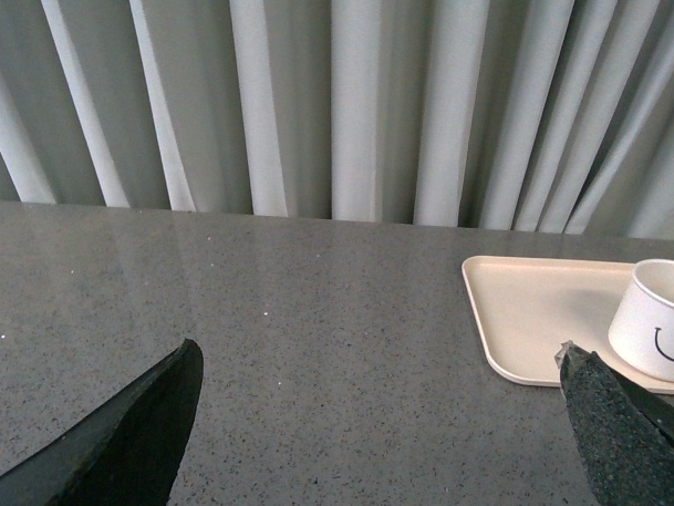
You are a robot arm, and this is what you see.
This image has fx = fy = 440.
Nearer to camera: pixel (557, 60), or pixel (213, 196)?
pixel (557, 60)

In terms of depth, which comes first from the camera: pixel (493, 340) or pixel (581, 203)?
pixel (493, 340)

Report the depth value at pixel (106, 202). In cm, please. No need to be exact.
74 centimeters

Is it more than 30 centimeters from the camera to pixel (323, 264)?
yes

